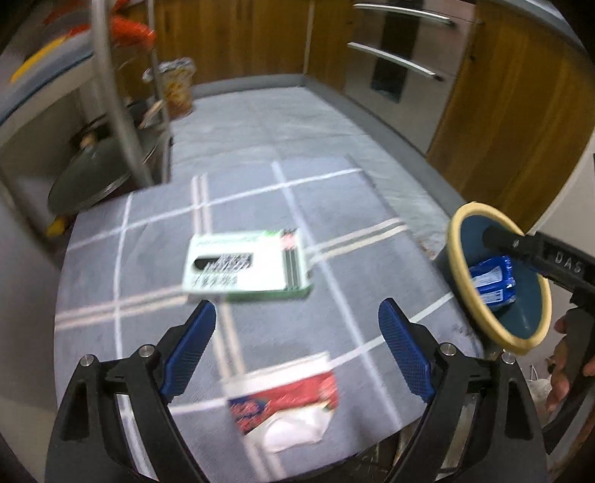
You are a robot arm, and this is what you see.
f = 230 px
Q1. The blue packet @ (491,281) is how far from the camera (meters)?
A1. 0.328m.

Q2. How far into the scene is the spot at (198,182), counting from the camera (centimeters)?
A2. 32.7cm.

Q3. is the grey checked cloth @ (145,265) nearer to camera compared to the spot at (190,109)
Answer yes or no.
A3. Yes.

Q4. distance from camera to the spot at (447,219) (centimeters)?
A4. 66.8cm.

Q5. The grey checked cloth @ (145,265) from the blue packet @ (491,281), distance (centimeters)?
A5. 56.4cm.

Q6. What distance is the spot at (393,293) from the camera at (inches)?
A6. 9.6in.

